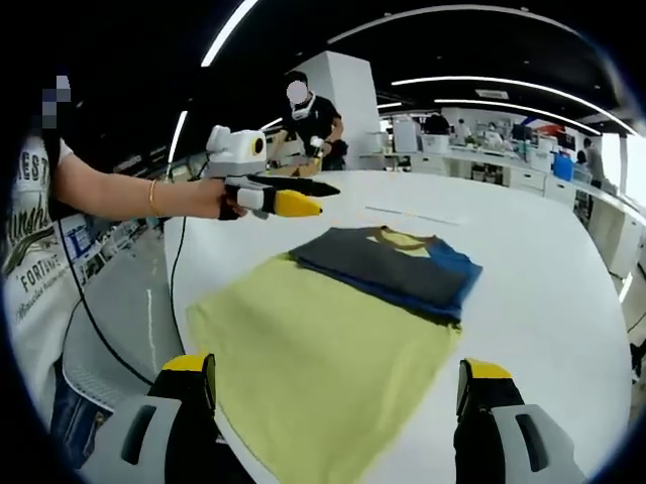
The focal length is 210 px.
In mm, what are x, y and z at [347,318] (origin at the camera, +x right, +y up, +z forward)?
(19, -74, 265)

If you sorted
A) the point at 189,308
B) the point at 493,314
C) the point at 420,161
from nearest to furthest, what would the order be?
the point at 493,314
the point at 189,308
the point at 420,161

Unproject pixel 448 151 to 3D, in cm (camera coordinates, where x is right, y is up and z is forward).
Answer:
(138.1, 129.2, 204.6)

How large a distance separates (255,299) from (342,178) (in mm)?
890

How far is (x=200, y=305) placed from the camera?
33.5 centimetres

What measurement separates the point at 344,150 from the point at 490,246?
5.184 ft

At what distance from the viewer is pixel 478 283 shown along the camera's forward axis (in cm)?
26.6

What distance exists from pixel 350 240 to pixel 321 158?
1294mm

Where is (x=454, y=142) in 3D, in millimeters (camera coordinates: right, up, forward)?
(2839, 2737, 3850)

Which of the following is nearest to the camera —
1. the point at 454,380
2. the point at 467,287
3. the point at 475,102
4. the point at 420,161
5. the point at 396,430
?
the point at 396,430

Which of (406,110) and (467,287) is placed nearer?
(467,287)

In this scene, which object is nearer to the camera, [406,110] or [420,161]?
[420,161]

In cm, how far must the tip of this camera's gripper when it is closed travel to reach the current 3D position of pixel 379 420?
9.3

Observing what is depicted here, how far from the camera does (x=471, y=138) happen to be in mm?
3698

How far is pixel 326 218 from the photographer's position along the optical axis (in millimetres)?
588

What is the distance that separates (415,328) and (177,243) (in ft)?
2.881

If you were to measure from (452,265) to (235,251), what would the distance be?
48.4cm

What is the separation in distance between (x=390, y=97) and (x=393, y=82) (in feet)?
1.897

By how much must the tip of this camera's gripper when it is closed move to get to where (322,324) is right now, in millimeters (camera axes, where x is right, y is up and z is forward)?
(-24, -26, 135)

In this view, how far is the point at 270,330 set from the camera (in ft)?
0.878

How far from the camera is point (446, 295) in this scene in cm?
25.2

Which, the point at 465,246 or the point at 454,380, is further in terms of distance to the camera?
the point at 465,246

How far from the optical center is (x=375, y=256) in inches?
14.43

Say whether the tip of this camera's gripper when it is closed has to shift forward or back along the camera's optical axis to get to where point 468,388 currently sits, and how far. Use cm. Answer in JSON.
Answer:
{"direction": "back", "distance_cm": 6.1}

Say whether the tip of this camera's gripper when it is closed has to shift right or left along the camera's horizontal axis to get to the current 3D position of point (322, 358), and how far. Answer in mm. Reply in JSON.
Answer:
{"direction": "left", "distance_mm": 23}

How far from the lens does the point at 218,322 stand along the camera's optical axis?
11.50 inches

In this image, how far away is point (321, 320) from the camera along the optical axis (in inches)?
10.60
